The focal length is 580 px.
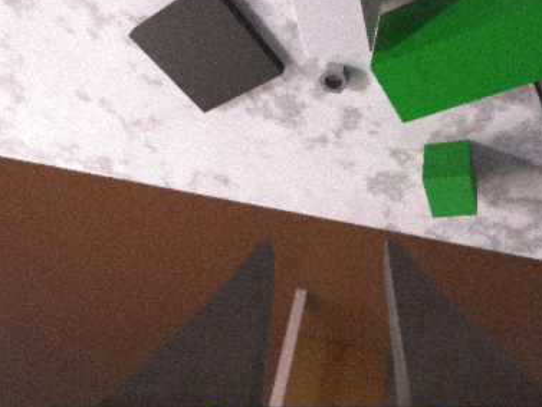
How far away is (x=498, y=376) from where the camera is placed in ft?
0.332

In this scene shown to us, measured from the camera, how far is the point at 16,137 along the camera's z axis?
552 millimetres

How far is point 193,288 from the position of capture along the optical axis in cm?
195.7

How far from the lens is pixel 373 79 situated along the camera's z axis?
1.337ft

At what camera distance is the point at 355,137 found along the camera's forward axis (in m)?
0.453

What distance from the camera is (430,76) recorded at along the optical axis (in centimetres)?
32.6

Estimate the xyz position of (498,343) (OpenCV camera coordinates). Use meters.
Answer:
(0.726, 0.446, 1.799)

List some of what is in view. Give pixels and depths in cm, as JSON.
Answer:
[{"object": "tile", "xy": [207, 46], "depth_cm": 40.9}, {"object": "nut", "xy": [337, 71], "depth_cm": 39.8}]

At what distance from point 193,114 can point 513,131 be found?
25.2cm

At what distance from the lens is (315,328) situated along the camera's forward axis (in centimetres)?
198.6

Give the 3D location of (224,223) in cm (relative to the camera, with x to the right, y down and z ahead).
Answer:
(-12.7, 5.6, 164.0)

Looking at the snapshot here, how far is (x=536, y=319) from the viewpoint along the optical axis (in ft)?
5.434

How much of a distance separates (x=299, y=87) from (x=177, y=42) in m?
0.093
